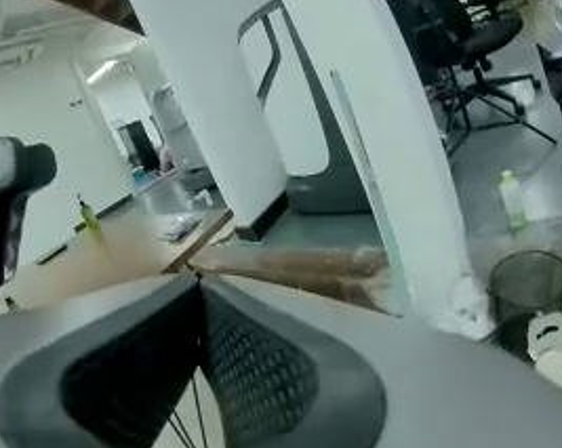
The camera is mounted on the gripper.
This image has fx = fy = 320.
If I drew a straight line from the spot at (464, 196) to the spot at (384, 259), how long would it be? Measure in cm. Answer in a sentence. The actual distance between the spot at (464, 196) and the spot at (384, 259) is close to 45.5 centimeters.
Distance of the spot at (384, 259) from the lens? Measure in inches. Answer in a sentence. From the viewpoint of this photo, the spot at (384, 259) is 49.3 inches away.
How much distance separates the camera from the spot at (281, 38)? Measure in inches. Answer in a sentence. The range from the camera to the spot at (281, 38) is 47.6 inches.
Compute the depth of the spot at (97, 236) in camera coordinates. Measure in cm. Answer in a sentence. From the viewpoint of this photo, the spot at (97, 236) is 127.2 centimeters away.
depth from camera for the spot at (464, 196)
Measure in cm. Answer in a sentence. In this image, the depth of the spot at (464, 196) is roughly 133.6 centimeters.
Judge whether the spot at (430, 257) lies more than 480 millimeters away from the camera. Yes.
